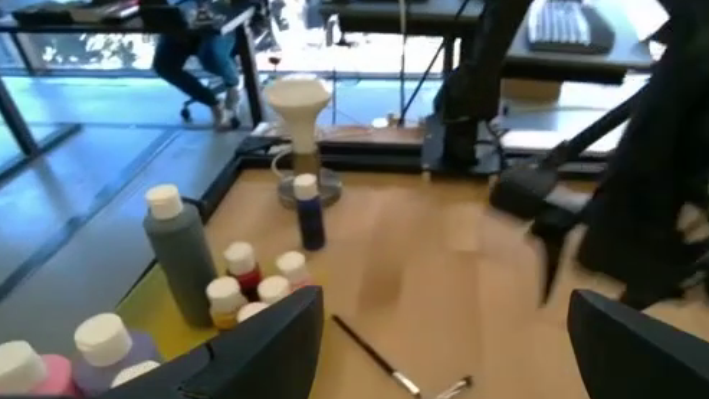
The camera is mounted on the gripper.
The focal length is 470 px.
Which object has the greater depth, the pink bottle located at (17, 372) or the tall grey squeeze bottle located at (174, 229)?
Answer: I think the tall grey squeeze bottle.
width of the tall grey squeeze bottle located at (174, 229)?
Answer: Around 0.047 m, I'd say.
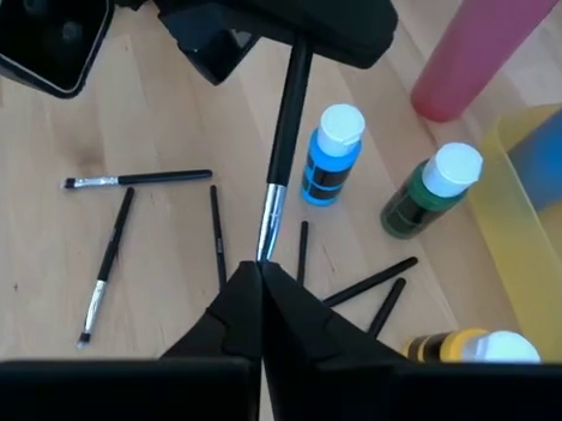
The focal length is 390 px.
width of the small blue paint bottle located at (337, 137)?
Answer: Around 0.031 m, I'd say.
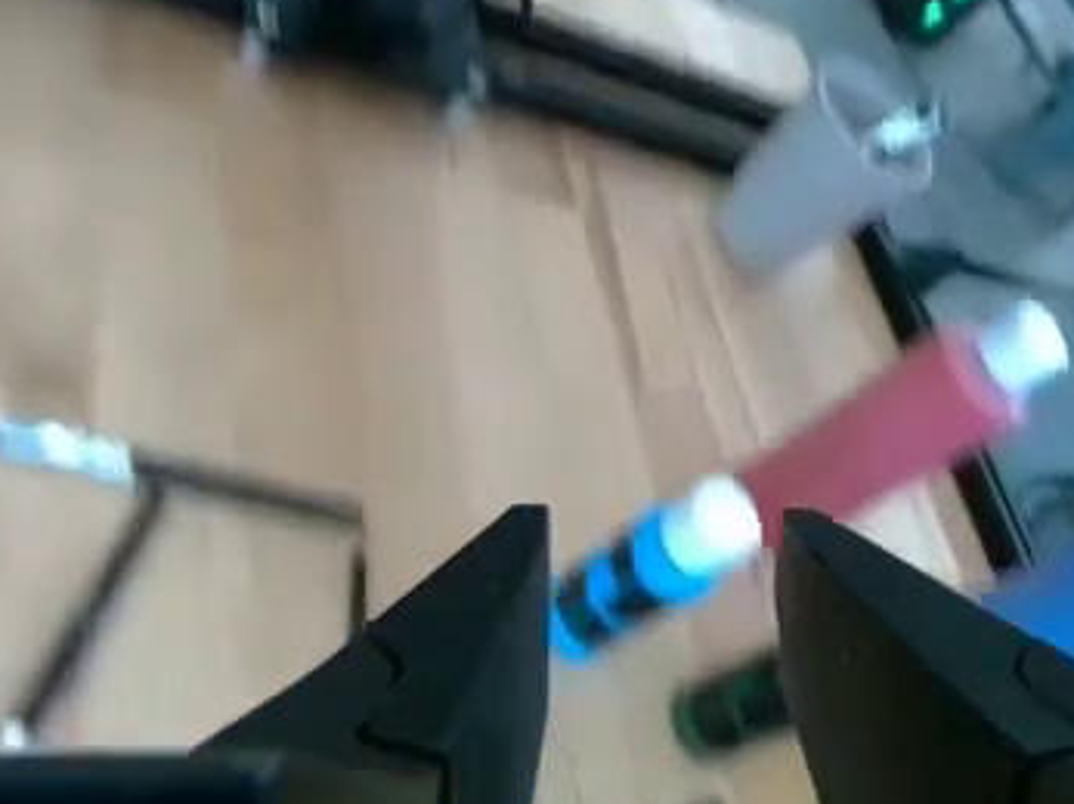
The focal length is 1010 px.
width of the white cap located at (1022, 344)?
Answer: Around 0.030 m, I'd say.
